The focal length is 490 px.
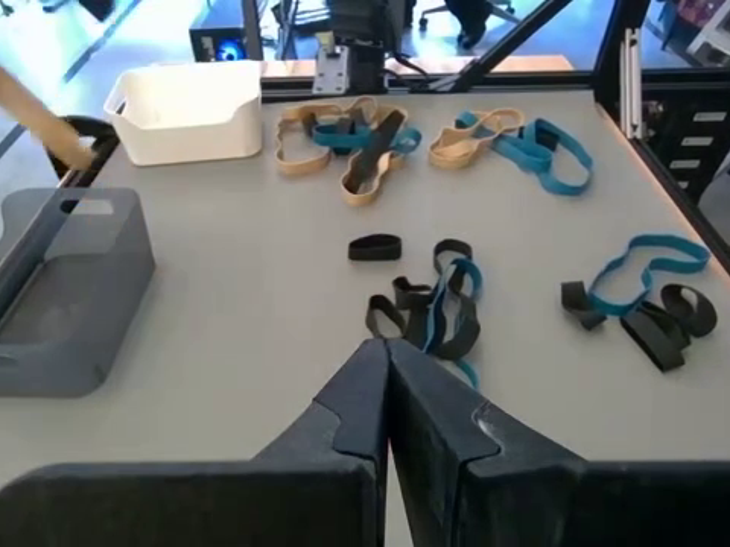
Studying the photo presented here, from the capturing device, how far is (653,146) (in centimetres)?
76.9

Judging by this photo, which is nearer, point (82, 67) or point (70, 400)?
point (70, 400)

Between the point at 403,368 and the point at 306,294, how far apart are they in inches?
15.40

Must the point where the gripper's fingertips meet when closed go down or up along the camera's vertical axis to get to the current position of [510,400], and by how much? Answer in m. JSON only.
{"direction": "down", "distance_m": 0.080}

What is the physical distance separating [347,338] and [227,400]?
0.115 m

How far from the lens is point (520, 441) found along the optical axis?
64 millimetres

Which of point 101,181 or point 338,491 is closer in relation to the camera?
point 338,491

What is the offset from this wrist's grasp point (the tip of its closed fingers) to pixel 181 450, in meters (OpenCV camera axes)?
(-0.142, 0.113, 0.250)

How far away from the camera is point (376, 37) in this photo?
0.700 metres

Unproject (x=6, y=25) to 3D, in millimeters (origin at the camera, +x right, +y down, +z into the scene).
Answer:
(-2722, -1892, 3582)

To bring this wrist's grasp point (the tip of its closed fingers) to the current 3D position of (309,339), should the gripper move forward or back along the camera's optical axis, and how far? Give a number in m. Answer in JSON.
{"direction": "forward", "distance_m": 0.326}

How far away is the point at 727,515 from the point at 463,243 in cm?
48.6

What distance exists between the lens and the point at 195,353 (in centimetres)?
42.4

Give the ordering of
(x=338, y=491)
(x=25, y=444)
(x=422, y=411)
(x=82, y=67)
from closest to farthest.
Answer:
(x=338, y=491)
(x=422, y=411)
(x=25, y=444)
(x=82, y=67)

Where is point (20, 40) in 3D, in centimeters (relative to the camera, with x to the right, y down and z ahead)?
(-244.3, -165.7, 334.7)

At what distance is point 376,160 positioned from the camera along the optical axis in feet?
1.981

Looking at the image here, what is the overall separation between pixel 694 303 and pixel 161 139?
0.612 metres

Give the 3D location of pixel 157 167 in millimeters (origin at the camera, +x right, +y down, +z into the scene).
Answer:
(-275, -140, 638)

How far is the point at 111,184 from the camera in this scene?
612 millimetres

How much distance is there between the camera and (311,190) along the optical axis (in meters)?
0.598

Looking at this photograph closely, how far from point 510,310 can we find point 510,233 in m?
0.113

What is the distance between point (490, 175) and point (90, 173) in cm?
51.2

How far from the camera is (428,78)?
0.778 meters

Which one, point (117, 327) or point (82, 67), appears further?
point (82, 67)

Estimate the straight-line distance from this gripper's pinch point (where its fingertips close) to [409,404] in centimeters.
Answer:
2.9

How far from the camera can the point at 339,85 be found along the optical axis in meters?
0.770

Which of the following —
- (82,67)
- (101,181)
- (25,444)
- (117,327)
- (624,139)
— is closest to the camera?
(25,444)
